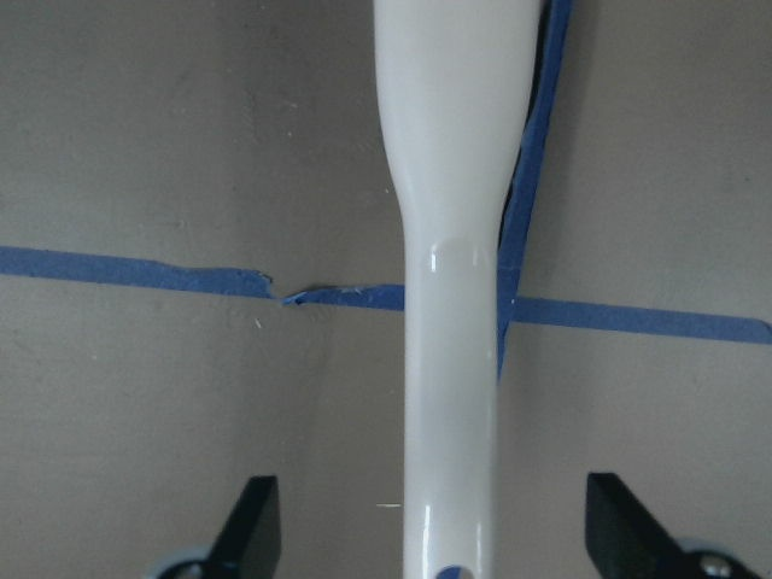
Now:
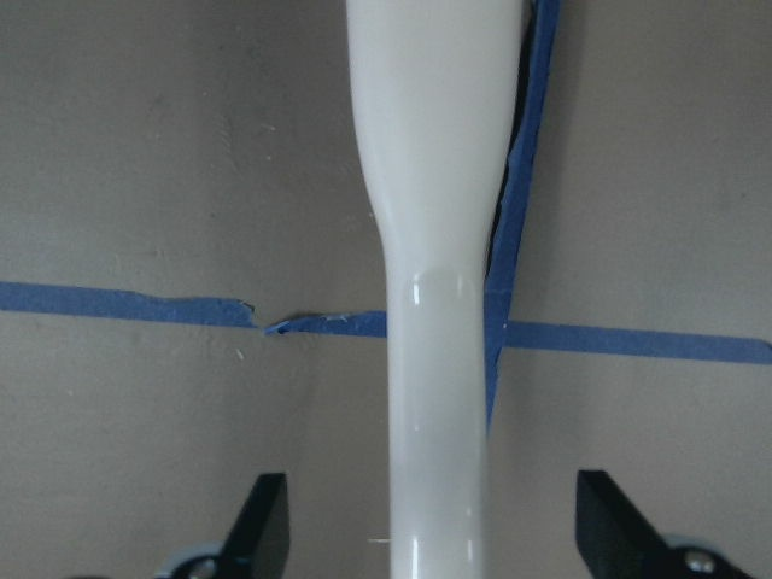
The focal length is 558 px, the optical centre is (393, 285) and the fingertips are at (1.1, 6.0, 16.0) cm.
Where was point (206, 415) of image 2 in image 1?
[224, 381]
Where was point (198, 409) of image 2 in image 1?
[216, 375]
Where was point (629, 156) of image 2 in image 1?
[637, 138]
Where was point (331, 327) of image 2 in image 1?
[345, 299]
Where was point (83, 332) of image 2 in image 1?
[108, 299]
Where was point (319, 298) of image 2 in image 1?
[335, 271]
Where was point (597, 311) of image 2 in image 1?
[602, 289]
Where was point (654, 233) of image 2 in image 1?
[659, 214]
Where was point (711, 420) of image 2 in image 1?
[710, 398]
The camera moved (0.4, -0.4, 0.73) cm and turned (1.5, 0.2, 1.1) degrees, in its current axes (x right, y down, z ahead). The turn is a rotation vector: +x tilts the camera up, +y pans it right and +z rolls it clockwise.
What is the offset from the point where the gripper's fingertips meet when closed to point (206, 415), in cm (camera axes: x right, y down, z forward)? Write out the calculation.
Same point in image 1: (224, 381)
Lens distortion: small
Without the rotation = (224, 381) rotated by (-1.5, -0.2, -1.1) degrees = (223, 399)
Shift in x = 223 - 206 = 17 px
Pixels from centre = 223 - 393 = -170 px
Depth = (focal length * move right - pixels from centre * move ahead) / shift = (558 * 0.4 - (-170) * 0.73) / 17 = (223.2 - (-124.1)) / 17 = 347.3 / 17 = 20.4 cm
Right of the camera = (x - centre x) * depth / focal length = (206 - 393) * 20.4 / 558 = -6.8 cm
Down from the camera = (y - centre y) * depth / focal length = (415 - 285) * 20.4 / 558 = 4.8 cm
Offset = (right, down, depth) - fingertips = (-6.8, 4.8, 20.4) - (1.1, 6.0, 16.0) = (-7.9, -1.2, 4.4) cm
Between the fingers? no
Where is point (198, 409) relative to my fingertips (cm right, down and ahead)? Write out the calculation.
Same point in image 1: (216, 375)
Lens distortion: small
Without the rotation = (216, 375) rotated by (-1.5, -0.2, -1.1) degrees = (215, 394)
Shift in x = 215 - 198 = 17 px
Pixels from centre = 215 - 393 = -178 px
Depth = (focal length * move right - pixels from centre * move ahead) / shift = (558 * 0.4 - (-178) * 0.73) / 17 = (223.2 - (-129.94)) / 17 = 353.14 / 17 = 20.8 cm
Right of the camera = (x - centre x) * depth / focal length = (198 - 393) * 20.8 / 558 = -7.3 cm
Down from the camera = (y - centre y) * depth / focal length = (409 - 285) * 20.8 / 558 = 4.6 cm
Offset = (right, down, depth) - fingertips = (-7.3, 4.6, 20.8) - (1.1, 6.0, 16.0) = (-8.4, -1.4, 4.8) cm
Between the fingers? no
